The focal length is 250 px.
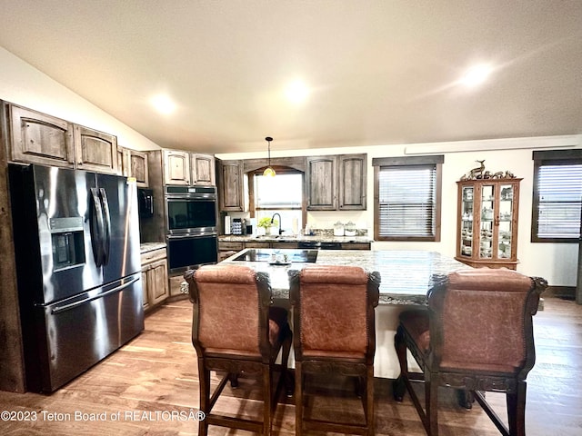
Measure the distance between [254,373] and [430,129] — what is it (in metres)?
3.84

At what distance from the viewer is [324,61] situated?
8.00ft

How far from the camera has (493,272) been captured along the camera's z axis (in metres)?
1.23

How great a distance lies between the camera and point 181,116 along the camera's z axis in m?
3.52

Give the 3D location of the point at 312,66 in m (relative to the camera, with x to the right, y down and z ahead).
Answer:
(0.21, -1.50, 2.51)

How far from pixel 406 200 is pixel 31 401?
4.91 metres

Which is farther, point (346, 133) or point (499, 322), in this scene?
point (346, 133)

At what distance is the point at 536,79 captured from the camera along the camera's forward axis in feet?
8.58

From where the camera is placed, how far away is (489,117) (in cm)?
332

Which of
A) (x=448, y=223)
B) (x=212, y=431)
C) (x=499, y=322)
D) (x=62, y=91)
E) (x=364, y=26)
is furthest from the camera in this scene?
(x=448, y=223)

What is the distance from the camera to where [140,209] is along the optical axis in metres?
3.55

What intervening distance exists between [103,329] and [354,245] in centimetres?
322

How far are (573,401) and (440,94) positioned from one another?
9.75ft

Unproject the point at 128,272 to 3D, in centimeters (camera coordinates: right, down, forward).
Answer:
(-172, 57, 268)

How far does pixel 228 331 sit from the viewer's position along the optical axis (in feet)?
4.70

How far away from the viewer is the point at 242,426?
144 centimetres

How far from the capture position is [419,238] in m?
4.29

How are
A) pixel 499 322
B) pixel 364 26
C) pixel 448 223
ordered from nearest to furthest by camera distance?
pixel 499 322 < pixel 364 26 < pixel 448 223

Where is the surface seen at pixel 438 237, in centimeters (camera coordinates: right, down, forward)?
(246, 33, 422)

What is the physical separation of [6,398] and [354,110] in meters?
4.30

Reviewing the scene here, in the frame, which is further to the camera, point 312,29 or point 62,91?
point 62,91

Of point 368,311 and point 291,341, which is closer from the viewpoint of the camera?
point 368,311

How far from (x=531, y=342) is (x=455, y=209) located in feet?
11.1
